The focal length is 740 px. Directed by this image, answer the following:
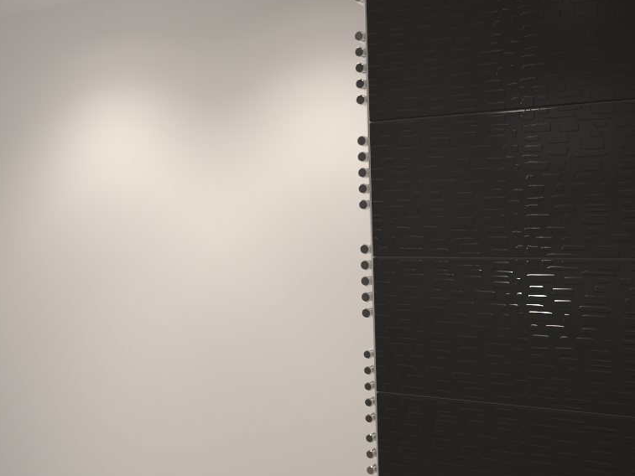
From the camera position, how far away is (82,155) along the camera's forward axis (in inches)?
137

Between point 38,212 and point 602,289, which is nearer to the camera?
point 602,289

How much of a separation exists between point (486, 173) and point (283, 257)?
1.66 meters

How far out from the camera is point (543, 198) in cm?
138

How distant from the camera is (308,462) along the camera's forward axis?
9.86 ft

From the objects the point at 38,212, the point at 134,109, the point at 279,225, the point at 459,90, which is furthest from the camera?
the point at 38,212

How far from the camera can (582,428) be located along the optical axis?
137cm

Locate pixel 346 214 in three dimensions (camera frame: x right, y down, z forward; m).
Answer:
(0.11, -0.09, 2.88)

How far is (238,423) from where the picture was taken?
315 cm

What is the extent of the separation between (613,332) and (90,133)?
8.98 feet

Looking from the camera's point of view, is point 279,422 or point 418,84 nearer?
point 418,84

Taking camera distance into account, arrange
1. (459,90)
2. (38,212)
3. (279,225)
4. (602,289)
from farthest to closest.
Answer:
(38,212) → (279,225) → (459,90) → (602,289)

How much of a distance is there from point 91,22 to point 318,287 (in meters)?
1.68

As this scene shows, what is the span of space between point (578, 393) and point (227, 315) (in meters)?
1.97

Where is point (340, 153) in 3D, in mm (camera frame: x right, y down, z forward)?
(91, -328, 2878)

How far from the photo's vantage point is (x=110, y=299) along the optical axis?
345 cm

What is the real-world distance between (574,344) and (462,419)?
26 centimetres

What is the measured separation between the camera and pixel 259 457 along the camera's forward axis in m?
3.11

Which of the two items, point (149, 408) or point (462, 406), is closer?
point (462, 406)

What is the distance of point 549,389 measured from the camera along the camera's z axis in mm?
1397

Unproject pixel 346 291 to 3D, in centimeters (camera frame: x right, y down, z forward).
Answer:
(11, 21, 289)

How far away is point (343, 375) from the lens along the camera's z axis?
115 inches

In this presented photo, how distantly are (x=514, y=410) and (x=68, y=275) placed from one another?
265 cm
